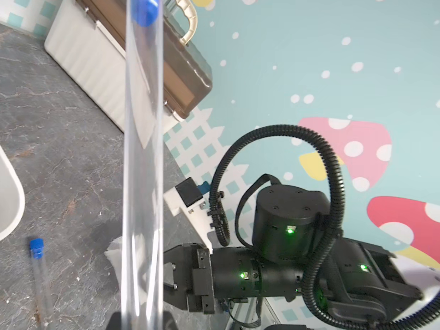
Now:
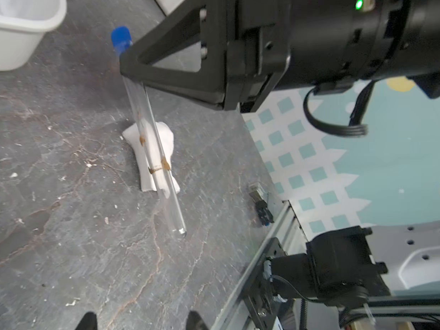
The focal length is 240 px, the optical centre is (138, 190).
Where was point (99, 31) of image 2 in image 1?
[56, 176]
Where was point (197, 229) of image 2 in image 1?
out of view
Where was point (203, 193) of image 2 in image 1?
hidden
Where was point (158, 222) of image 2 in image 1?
out of view
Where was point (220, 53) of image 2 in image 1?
moved
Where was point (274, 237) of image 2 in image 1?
[235, 321]
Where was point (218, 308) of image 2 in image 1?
out of view
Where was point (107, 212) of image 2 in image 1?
out of view
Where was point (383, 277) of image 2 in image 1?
out of view
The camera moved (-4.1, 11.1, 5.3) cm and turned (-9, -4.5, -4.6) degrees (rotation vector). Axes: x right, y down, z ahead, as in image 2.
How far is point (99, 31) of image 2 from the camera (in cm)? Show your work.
Match in image 1: (56, 176)
Lens distortion: small, but non-square pixels can throw off triangulation
Depth ~ 32.4 cm
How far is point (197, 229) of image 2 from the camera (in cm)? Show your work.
Match in image 1: out of view, so can't triangulate
Depth ~ 32.4 cm
